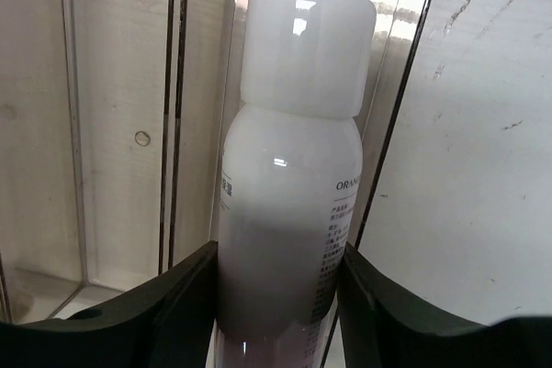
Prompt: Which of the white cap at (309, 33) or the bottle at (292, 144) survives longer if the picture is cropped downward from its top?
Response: the bottle

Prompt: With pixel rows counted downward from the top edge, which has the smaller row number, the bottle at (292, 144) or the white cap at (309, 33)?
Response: the white cap

